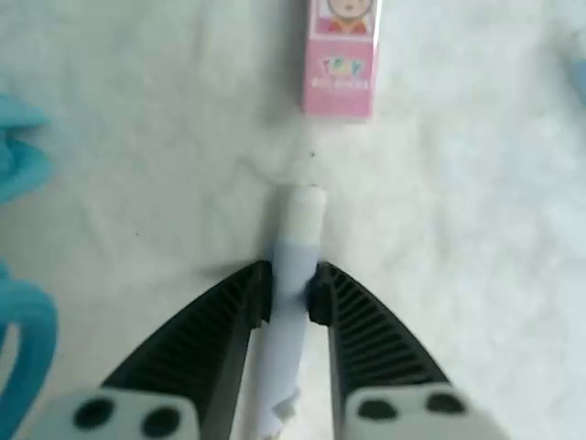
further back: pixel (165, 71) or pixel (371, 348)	pixel (165, 71)
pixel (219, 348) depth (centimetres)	9.6
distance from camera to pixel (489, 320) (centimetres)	14.3
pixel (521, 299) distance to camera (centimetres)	14.1
